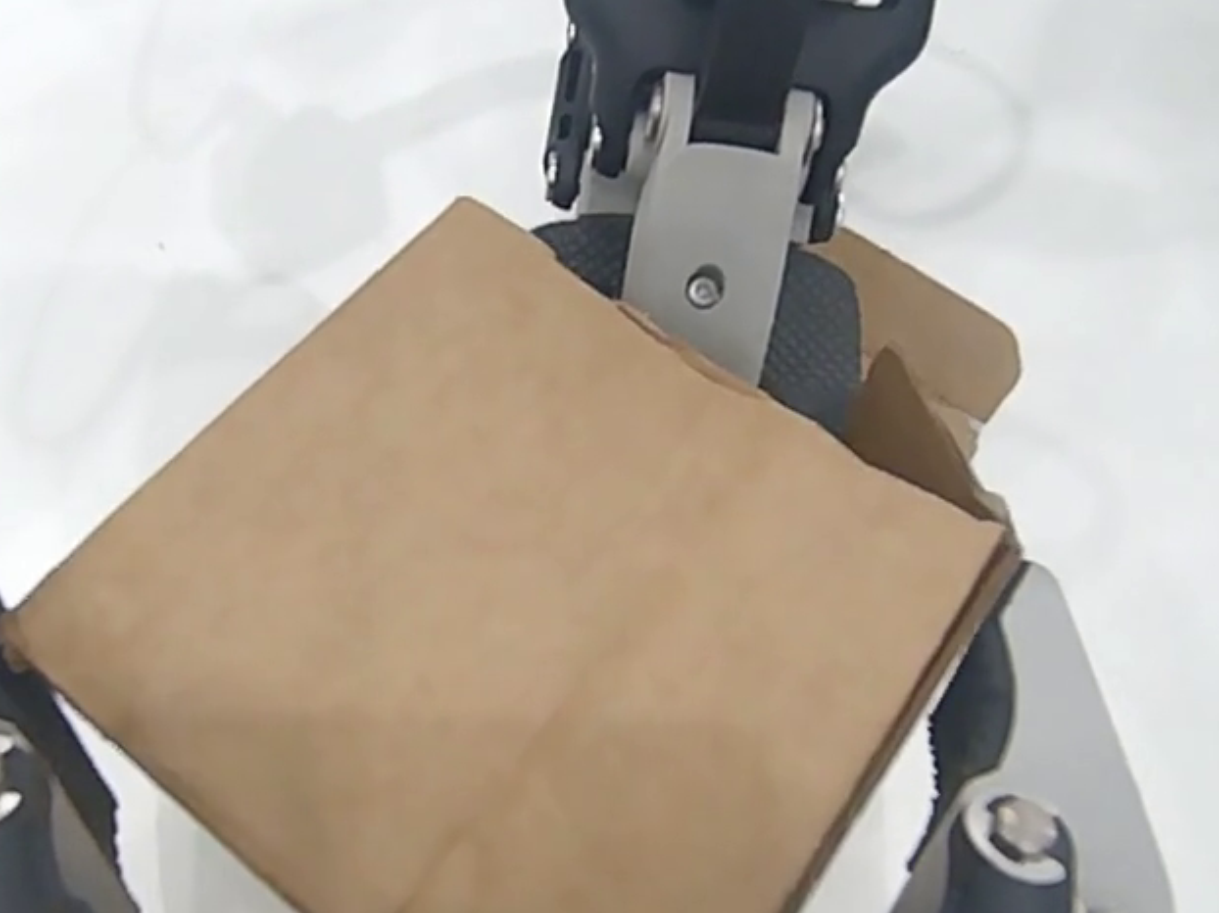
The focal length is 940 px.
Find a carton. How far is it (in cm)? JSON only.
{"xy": [488, 731], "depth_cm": 9.4}
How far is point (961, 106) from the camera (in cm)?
25.1
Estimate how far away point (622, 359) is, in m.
0.12
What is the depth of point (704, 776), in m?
0.09
